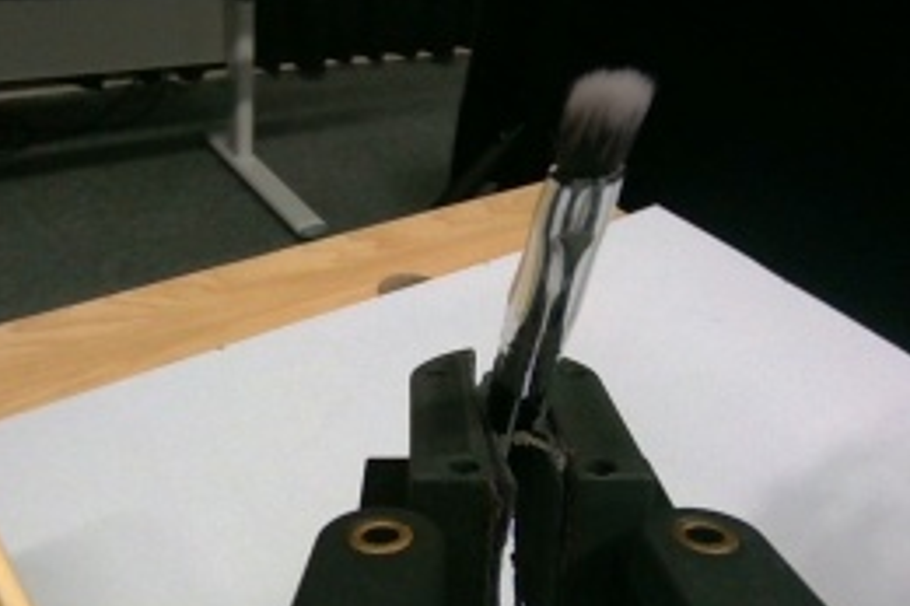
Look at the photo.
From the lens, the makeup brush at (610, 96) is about 6.9 cm away.
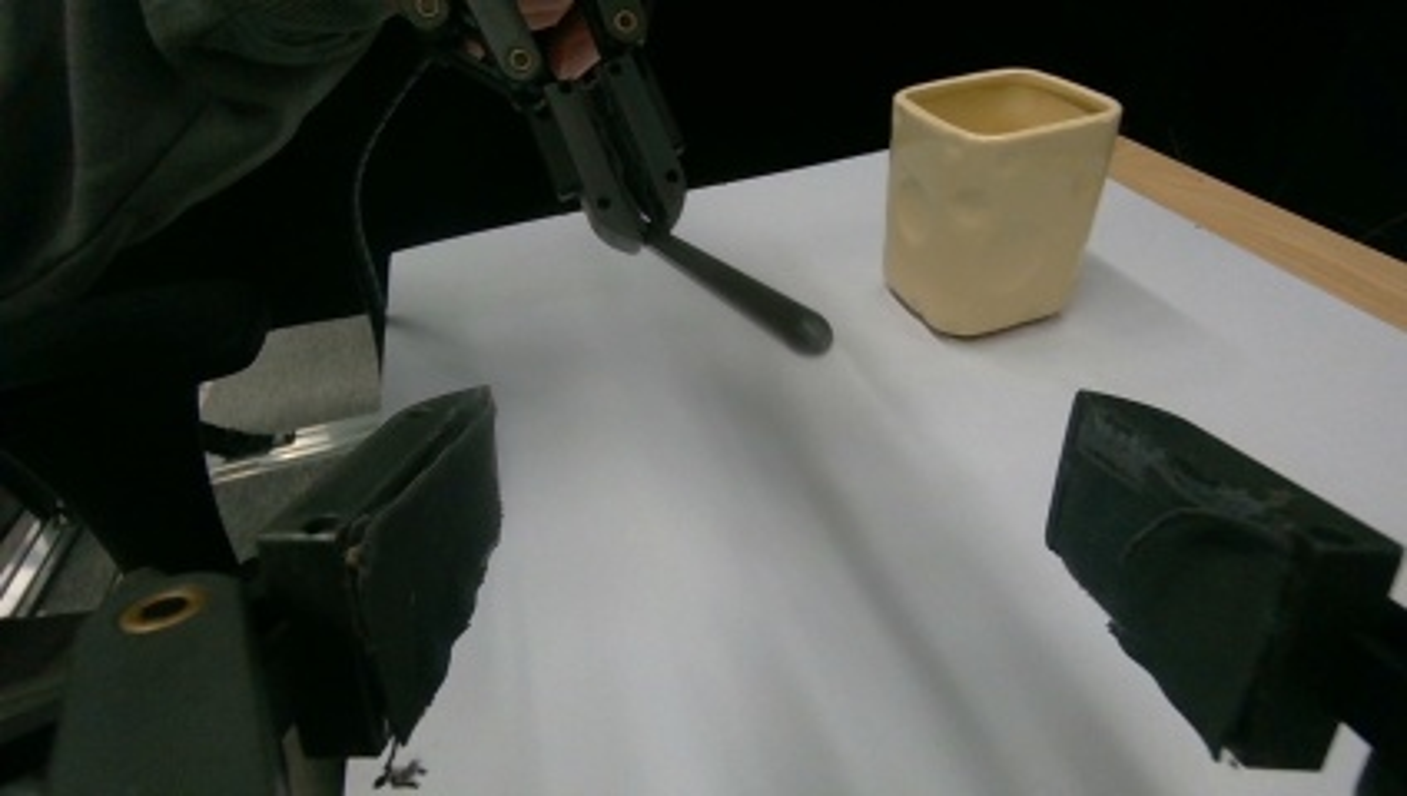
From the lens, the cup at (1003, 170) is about 31.1 cm away.
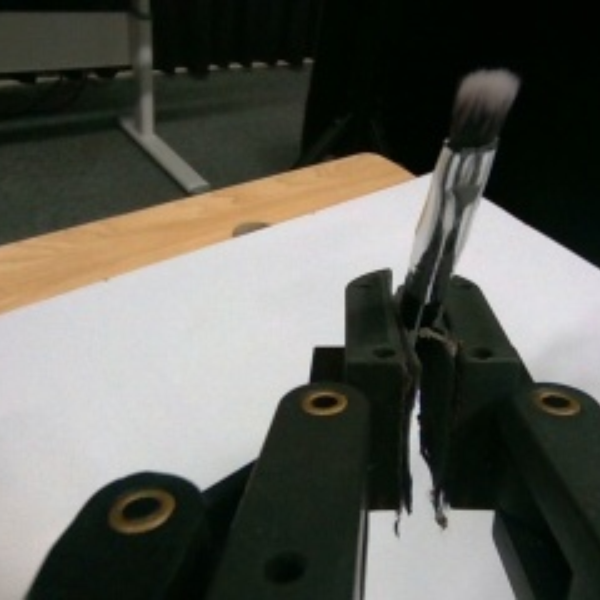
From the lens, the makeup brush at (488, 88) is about 6.9 cm away.
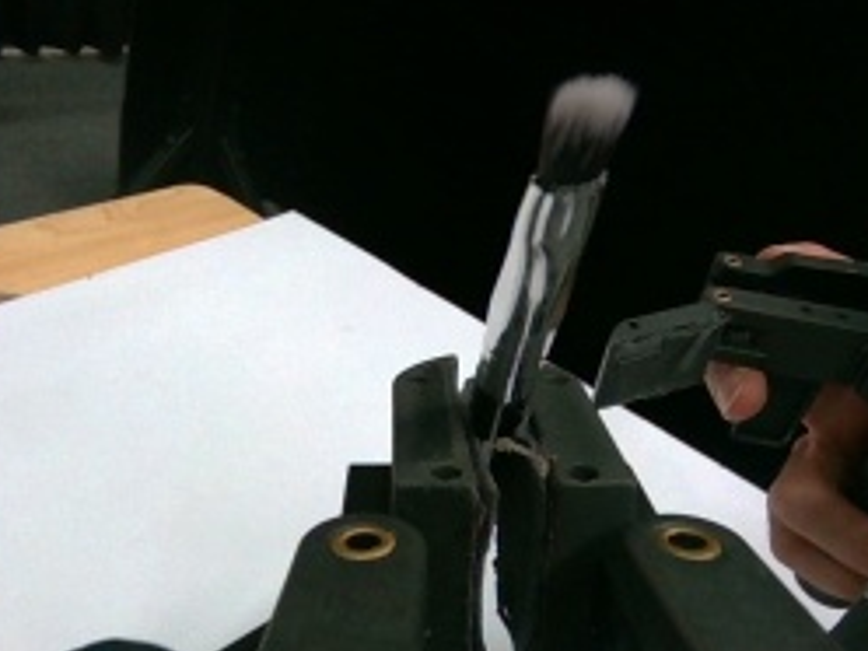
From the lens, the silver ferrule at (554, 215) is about 7.4 cm away.
